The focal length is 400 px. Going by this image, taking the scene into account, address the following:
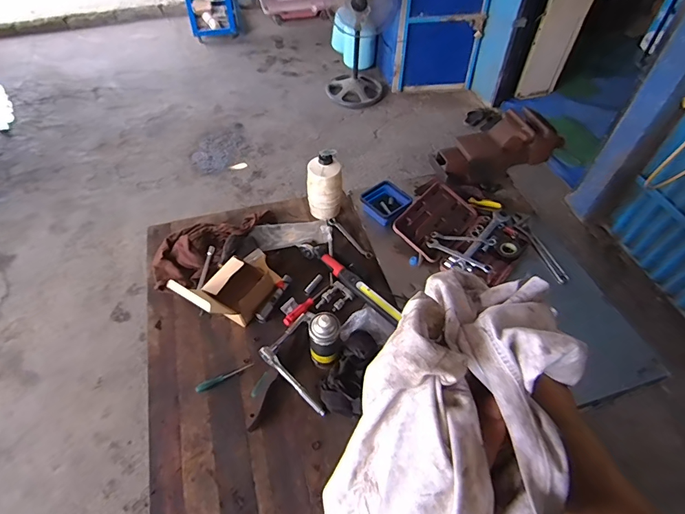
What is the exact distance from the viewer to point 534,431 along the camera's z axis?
0.270 metres

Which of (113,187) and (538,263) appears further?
(113,187)

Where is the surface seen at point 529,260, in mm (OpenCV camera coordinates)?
(471, 8, 1024)

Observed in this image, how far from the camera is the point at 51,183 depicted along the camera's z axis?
2169 millimetres

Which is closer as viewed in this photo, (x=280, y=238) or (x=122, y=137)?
(x=280, y=238)

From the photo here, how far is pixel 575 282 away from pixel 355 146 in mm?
1717

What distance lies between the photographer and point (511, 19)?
2184 millimetres

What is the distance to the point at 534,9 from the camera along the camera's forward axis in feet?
7.095

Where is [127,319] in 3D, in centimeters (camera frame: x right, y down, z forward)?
(-94.1, 27.2, 177.2)

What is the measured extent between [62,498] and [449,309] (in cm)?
167.0

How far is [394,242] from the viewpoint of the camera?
110.0 cm

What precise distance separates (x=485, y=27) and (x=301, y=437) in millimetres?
2480

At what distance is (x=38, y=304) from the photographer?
1803mm

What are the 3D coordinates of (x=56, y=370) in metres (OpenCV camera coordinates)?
(-1.158, 0.458, 1.641)

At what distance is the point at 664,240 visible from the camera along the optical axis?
1.666 meters

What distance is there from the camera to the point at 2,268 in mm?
1876

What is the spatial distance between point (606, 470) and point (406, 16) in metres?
2.526

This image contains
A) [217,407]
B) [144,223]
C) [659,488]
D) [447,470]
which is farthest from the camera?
[144,223]

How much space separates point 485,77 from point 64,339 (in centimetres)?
266.3

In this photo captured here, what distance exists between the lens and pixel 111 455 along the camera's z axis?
4.744ft

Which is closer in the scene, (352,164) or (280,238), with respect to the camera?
(280,238)

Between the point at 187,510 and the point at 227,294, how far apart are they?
0.435m

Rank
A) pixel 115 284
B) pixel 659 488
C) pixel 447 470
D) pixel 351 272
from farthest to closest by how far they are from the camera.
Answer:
pixel 115 284 → pixel 659 488 → pixel 351 272 → pixel 447 470
